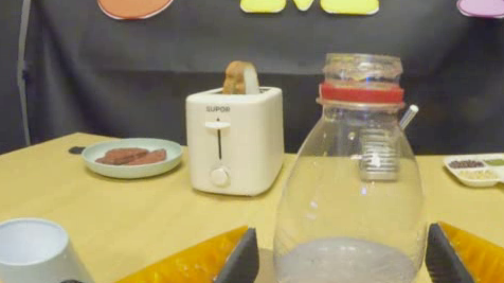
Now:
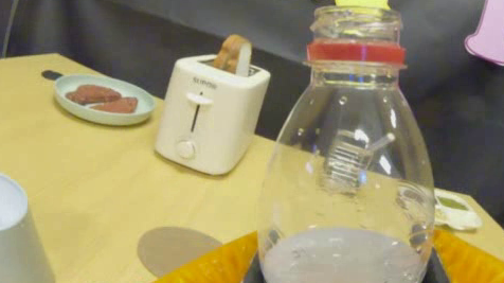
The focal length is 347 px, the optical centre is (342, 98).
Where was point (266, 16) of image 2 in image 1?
[261, 40]
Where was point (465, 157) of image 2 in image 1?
[499, 115]
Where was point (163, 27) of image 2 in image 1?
[169, 79]
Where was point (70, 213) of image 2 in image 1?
[123, 257]
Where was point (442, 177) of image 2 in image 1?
[487, 145]
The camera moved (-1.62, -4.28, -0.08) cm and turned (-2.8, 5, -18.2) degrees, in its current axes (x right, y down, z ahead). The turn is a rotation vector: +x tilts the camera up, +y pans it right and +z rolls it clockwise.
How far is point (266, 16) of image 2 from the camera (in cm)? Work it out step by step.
Match in image 1: (261, 40)
Lens distortion: too large to triangulate
Estimated depth ≈ 78.7 cm
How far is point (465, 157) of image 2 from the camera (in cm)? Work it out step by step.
Match in image 1: (499, 115)
Lens distortion: too large to triangulate
Estimated depth ≈ 87.9 cm
